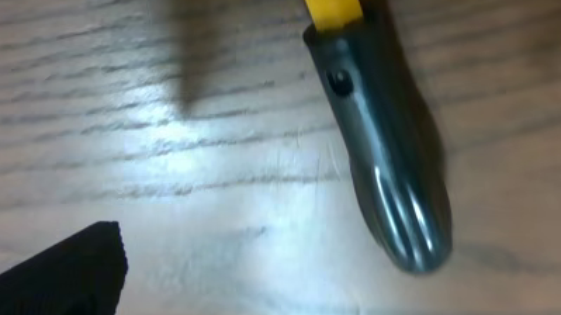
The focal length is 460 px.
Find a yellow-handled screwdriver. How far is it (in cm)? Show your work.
Pixel: (397, 175)
Edge pixels: (316, 68), (386, 45)
Size in the image = √((386 − 316)² + (68 − 45)²) = 74 px
True size ≈ 1.6 cm
Depth = focal length × true size / size in the image = 460 × 1.6 / 74 = 9.9 cm
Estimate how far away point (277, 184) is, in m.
0.13
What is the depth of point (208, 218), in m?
0.14
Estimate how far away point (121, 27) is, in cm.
10.9
